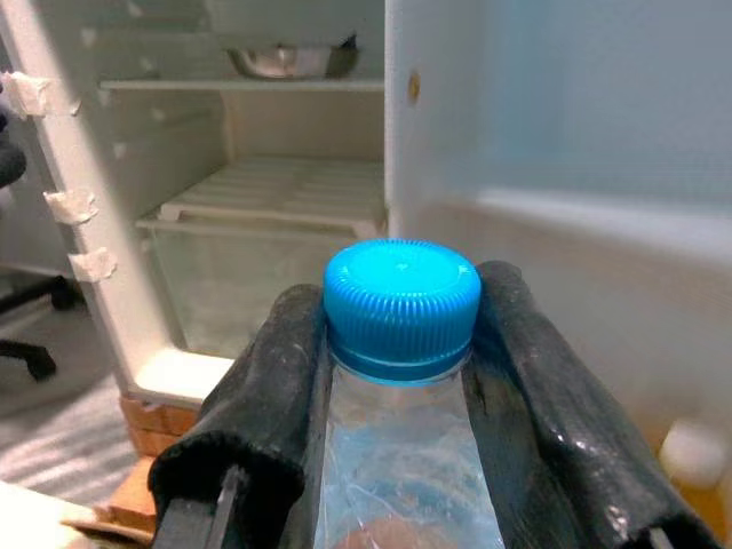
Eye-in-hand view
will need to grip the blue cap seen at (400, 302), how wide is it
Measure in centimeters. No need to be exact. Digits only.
3
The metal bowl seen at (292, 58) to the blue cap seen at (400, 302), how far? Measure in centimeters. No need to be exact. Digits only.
46
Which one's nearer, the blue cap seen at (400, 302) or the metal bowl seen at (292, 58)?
blue cap
